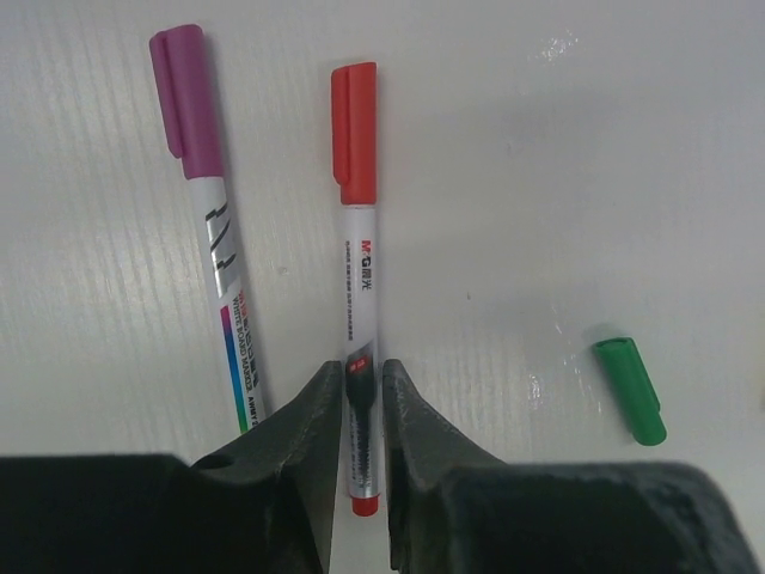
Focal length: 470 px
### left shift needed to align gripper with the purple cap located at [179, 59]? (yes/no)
Yes

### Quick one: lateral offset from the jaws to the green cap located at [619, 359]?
Right by 3.4 inches

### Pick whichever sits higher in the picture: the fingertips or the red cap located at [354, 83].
The red cap located at [354, 83]

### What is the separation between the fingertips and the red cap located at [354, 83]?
Approx. 3.4 inches

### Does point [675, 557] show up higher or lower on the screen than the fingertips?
Lower

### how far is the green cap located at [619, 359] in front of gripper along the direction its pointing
Approx. 0.2 inches

